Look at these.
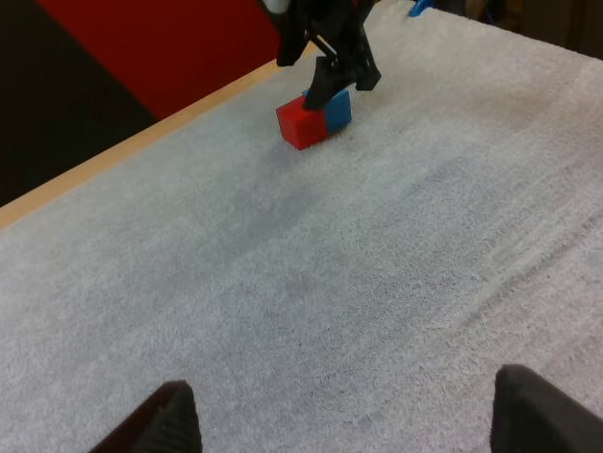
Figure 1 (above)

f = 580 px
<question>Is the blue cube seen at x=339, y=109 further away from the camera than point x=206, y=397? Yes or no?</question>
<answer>Yes</answer>
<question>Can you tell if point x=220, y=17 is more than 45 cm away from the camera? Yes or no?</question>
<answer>Yes</answer>
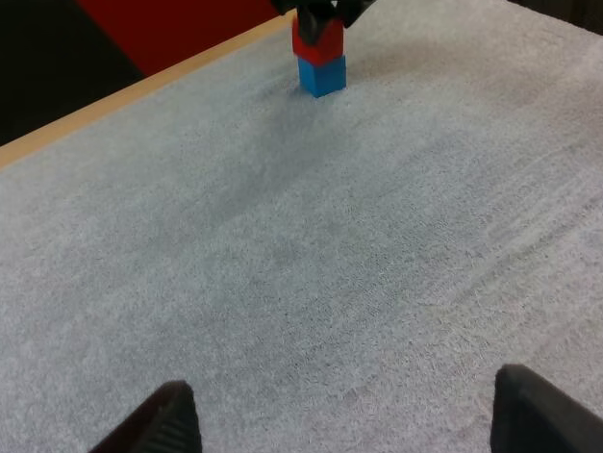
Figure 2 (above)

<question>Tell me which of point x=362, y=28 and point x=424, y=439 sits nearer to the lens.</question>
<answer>Point x=424, y=439 is the nearer one.</answer>
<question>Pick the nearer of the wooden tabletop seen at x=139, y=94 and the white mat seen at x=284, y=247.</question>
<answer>That's the white mat.</answer>
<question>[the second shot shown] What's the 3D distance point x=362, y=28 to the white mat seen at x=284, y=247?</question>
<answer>Looks like 38.5 cm.</answer>
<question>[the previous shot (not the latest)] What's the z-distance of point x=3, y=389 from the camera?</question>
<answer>The depth is 49.6 cm.</answer>
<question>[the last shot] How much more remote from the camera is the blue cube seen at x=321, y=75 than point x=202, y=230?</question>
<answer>10.9 cm, approximately.</answer>
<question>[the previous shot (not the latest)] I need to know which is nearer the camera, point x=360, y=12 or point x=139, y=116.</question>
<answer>Looks like point x=360, y=12.</answer>
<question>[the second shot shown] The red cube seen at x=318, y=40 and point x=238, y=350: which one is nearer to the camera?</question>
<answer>Point x=238, y=350 is closer.</answer>
